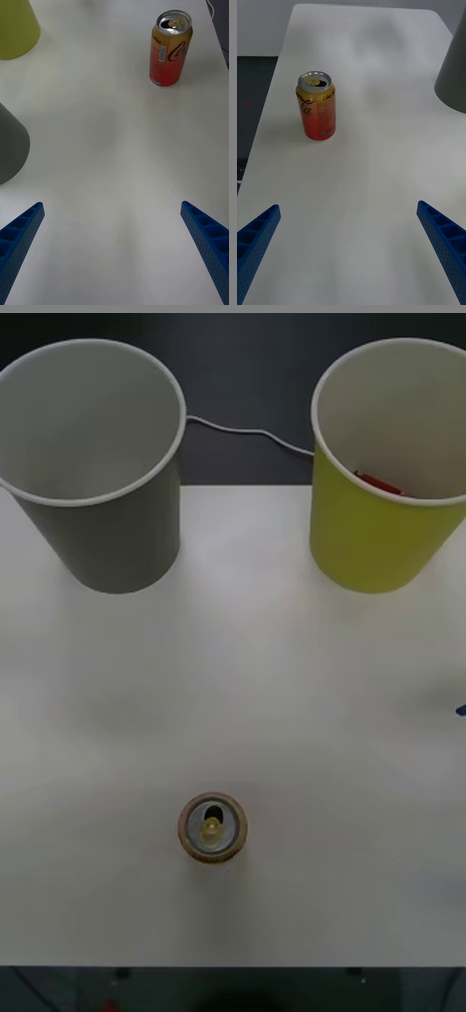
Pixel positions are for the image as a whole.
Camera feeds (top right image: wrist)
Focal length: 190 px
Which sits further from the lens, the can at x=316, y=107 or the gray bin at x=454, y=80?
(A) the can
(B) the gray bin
B
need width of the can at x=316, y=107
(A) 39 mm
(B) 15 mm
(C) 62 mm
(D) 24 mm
C
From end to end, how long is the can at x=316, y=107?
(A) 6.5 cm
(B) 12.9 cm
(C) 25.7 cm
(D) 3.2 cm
B
